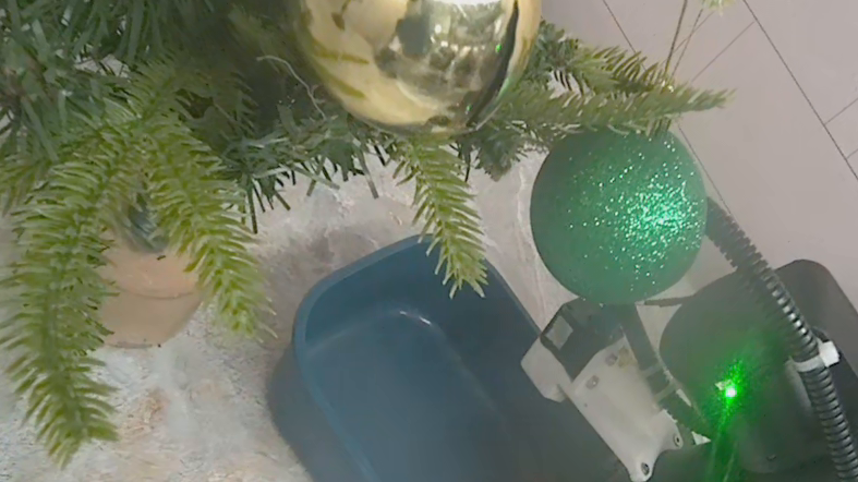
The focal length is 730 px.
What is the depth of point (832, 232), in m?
0.711
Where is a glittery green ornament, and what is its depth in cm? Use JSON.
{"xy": [616, 190], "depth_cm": 21.8}
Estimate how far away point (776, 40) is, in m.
0.707
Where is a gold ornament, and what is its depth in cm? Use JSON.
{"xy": [412, 8], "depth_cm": 15.2}
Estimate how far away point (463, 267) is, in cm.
21.3
